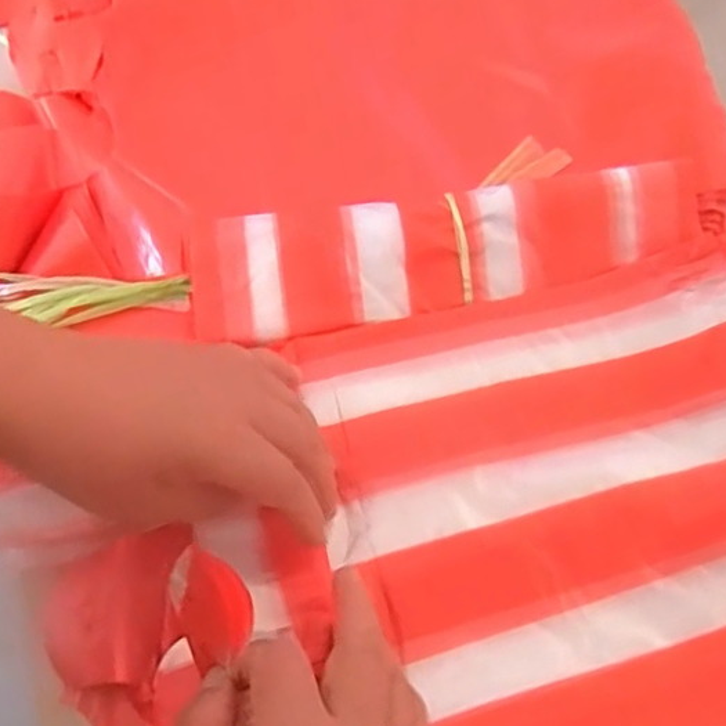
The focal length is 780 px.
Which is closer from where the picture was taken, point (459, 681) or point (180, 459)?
point (180, 459)

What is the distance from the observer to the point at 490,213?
0.465m

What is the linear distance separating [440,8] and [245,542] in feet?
1.421

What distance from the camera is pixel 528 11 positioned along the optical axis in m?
0.580

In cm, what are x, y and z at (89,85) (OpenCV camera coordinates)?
(-18.4, -18.7, 51.7)

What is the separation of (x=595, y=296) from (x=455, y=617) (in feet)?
0.678

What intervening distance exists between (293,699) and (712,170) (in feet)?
1.336

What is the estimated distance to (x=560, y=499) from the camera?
15.80 inches

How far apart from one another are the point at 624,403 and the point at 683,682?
14.2cm

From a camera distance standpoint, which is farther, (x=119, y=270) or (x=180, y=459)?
(x=119, y=270)

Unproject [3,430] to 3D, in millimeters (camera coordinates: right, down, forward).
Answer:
(-137, 26, 297)

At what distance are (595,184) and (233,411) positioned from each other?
0.275 metres

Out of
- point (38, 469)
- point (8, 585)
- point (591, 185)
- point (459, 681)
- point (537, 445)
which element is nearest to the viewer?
point (38, 469)

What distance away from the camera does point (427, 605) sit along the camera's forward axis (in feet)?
1.228

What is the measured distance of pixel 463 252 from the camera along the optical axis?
46.2cm

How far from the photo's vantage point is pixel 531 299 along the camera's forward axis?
1.528 ft

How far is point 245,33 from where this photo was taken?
0.555m

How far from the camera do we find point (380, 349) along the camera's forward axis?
1.452ft

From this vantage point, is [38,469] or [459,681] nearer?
[38,469]

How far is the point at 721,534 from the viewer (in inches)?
15.40

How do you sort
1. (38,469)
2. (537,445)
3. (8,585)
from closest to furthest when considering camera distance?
(38,469) < (537,445) < (8,585)

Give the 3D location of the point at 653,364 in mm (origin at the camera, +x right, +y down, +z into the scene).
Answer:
(164, 1, 445)

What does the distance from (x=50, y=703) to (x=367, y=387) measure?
0.521 meters
